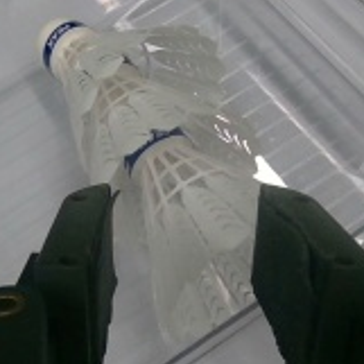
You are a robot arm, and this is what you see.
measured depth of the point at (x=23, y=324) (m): 0.065
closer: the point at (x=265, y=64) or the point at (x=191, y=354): point at (x=191, y=354)
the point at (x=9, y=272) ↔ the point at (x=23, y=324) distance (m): 0.135
